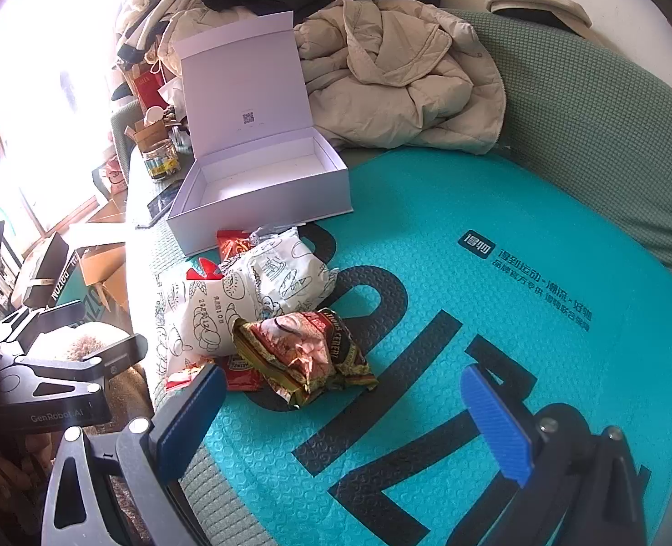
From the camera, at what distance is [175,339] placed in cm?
17.6

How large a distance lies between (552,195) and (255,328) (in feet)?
1.648

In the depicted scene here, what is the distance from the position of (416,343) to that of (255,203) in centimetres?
22.5

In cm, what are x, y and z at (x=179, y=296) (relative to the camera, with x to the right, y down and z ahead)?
(-11.7, 1.7, 18.7)

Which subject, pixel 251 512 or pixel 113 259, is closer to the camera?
pixel 251 512

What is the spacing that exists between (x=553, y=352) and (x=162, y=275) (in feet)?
1.454

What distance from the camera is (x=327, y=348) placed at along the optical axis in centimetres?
17.1

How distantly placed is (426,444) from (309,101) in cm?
57.2

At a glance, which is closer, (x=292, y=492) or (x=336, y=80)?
(x=292, y=492)

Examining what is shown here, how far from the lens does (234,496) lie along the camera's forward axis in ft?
0.464

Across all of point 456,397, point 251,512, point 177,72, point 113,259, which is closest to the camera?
point 251,512

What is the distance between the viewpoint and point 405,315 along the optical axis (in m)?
0.241

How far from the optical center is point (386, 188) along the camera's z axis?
0.386 m

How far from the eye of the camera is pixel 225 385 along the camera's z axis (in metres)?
0.104

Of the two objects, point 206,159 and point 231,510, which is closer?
point 231,510

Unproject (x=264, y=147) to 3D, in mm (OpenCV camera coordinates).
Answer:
(-130, -228, 459)

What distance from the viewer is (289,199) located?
0.312 m

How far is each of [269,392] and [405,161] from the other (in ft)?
1.353

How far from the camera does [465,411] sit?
17.5cm

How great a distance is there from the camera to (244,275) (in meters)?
0.234

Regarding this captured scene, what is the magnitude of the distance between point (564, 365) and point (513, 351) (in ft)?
0.197

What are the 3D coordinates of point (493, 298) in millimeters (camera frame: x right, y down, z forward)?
(154, 24, 242)

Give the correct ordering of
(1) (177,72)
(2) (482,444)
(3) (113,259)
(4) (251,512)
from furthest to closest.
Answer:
(3) (113,259), (1) (177,72), (2) (482,444), (4) (251,512)
